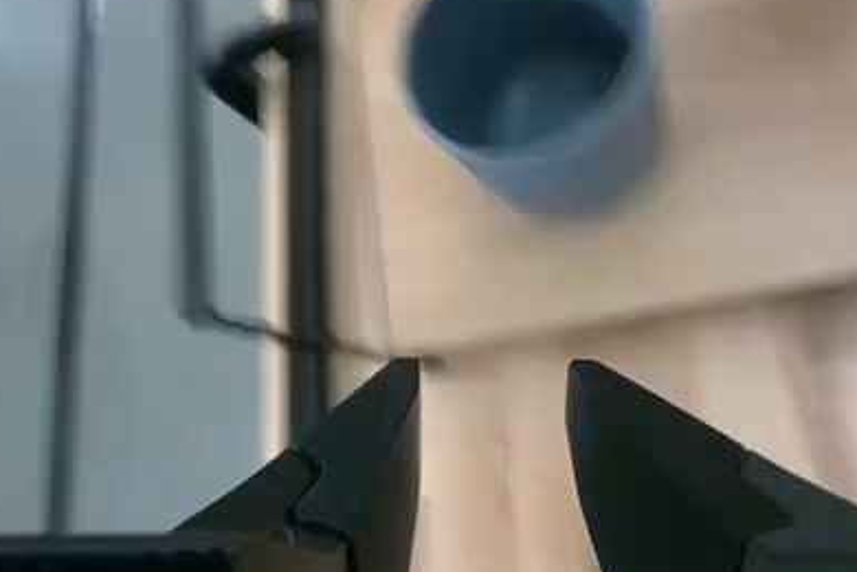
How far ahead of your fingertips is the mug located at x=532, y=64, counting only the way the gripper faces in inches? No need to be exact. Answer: 9 in.
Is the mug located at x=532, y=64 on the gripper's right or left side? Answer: Right.
